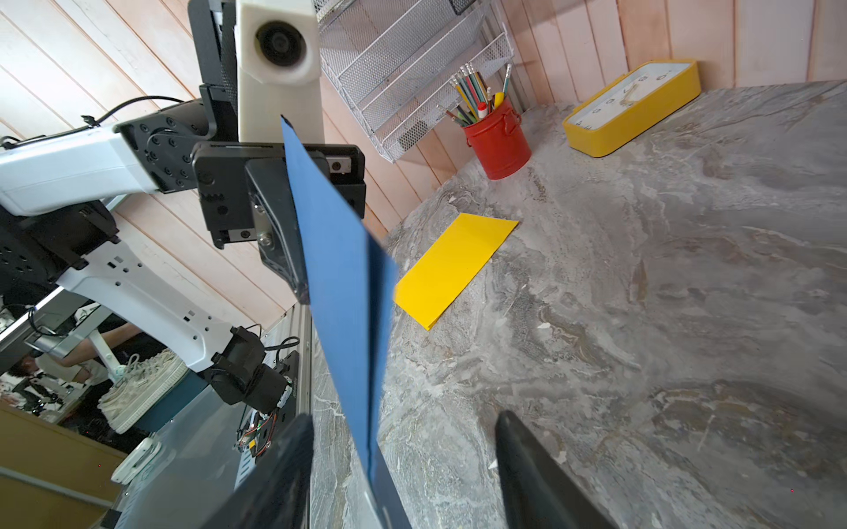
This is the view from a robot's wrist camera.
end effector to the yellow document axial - 0.368 m
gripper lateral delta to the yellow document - right: 0.051 m
